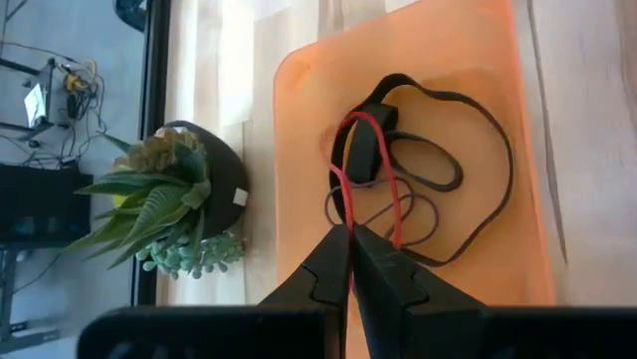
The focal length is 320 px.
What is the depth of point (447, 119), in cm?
20.0
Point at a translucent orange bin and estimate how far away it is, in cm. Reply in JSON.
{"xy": [443, 41], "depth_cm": 17.4}
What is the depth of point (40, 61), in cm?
275.5
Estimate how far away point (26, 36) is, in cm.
305.6
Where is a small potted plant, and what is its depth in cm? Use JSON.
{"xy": [175, 179], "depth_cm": 21.4}
